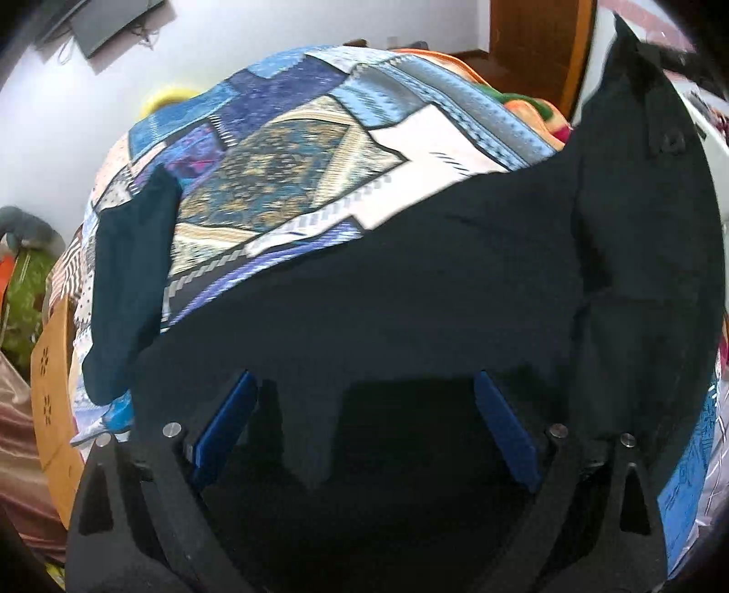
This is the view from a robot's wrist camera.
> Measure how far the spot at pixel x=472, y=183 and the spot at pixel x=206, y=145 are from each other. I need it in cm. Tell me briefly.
Going straight from the spot at pixel x=472, y=183 to the spot at pixel x=206, y=145 covers 43.1 cm.
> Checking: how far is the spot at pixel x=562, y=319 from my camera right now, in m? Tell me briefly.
The depth of the spot at pixel x=562, y=319 is 0.122 m.
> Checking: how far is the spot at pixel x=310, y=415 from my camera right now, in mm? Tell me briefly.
From the lens, the spot at pixel x=310, y=415 is about 111 mm away.
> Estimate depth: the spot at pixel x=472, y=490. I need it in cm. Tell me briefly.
The spot at pixel x=472, y=490 appears at a camera distance of 8.3 cm.
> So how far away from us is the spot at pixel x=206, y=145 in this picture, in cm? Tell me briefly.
In this image, the depth of the spot at pixel x=206, y=145 is roughly 37.1 cm.
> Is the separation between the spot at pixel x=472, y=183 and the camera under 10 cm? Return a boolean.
False
